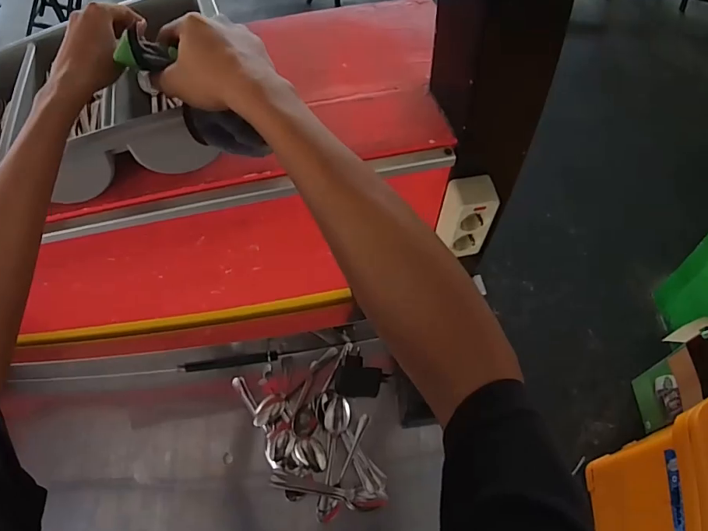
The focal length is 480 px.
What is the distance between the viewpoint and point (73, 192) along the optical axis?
1.334 ft

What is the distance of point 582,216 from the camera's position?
5.987 ft

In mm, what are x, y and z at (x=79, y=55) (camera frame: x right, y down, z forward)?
(-221, -177, 321)

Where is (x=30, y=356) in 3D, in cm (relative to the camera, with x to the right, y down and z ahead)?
(-56.4, 18.0, 70.0)

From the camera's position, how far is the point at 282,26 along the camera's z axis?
0.595 metres

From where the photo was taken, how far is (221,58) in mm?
320

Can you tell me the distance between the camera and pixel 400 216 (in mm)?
290

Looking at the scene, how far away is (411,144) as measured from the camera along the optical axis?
1.582 feet

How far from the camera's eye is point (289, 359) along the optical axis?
2.534ft

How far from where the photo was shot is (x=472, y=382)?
272mm

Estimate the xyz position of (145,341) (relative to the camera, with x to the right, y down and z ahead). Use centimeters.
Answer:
(-33.1, 12.8, 71.1)

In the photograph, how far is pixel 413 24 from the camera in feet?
1.909
